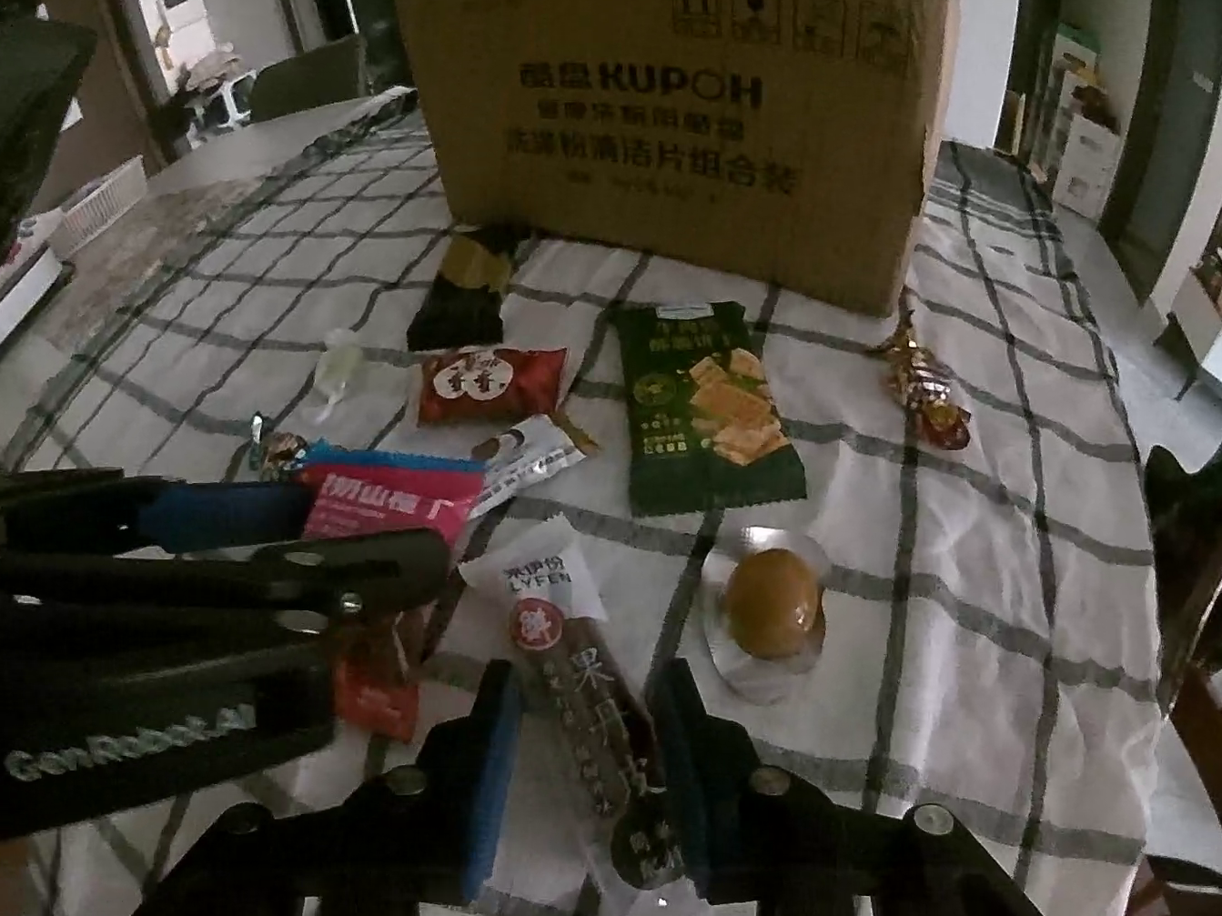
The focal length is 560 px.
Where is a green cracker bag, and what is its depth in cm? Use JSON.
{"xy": [711, 445], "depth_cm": 16.1}
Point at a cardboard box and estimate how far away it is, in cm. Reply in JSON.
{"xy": [737, 104], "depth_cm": 15.2}
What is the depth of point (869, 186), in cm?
15.3
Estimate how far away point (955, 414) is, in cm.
15.4
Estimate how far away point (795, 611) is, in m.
0.126
